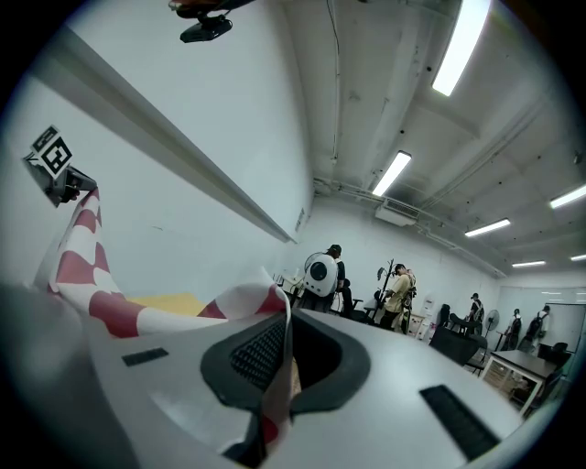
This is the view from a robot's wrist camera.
[request] Can you tell me whether pixel column 366, row 306 or pixel column 235, row 279 is closer to the camera?
[reply] pixel column 235, row 279
[request] Tell me whether pixel column 182, row 185 is closer to the camera than pixel column 294, row 154. Return a boolean.
[reply] true
[request] Would pixel column 234, row 171 be more than 0.45 metres from the camera in this shot? Return a boolean.
[reply] true
[request] What's the camera depth reading for pixel column 352, row 312 (m)?
[reply] approx. 2.19 metres
[request] Depth reading at pixel column 217, row 239 (m)?
[reply] approx. 1.17 metres
[request] Any idea how far pixel column 217, row 239 is from pixel column 182, row 185 (m)?
[reply] approx. 0.58 metres
